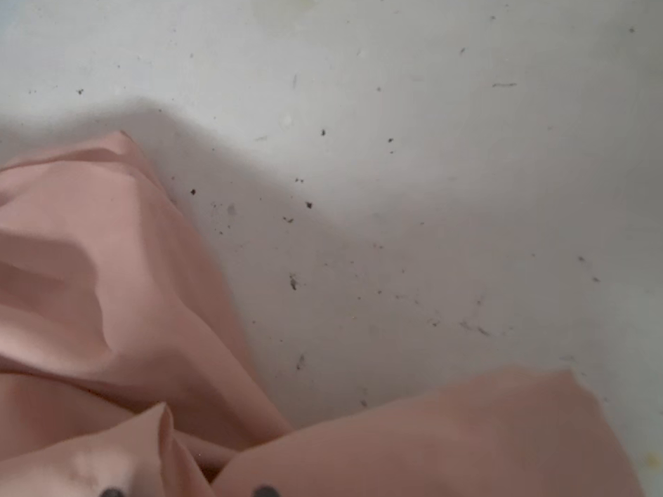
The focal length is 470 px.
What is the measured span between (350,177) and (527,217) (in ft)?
0.206

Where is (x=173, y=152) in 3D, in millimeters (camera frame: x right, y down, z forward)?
(-72, -41, 206)

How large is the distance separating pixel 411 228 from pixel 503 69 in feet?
0.212

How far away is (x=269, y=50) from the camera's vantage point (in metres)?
0.208

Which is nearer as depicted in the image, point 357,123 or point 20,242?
point 20,242

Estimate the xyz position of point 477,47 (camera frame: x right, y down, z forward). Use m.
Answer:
(0.051, -0.072, 0.206)

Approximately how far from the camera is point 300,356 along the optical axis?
0.198m

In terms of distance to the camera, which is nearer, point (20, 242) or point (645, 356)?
point (20, 242)

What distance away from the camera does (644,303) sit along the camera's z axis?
197mm

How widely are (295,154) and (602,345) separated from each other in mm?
124

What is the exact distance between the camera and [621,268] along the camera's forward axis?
19.8 cm

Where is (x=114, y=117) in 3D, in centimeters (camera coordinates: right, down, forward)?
(-10.3, -5.9, 20.9)

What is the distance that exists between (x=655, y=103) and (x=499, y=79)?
0.155 ft

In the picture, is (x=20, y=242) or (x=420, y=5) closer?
(x=20, y=242)

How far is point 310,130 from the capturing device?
20.5 centimetres

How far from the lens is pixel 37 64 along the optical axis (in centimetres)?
21.2

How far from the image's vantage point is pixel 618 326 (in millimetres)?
197

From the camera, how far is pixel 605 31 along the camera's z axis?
20.4 cm

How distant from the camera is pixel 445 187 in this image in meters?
0.202

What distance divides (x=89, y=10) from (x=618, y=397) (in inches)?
10.42

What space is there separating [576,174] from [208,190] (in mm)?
136
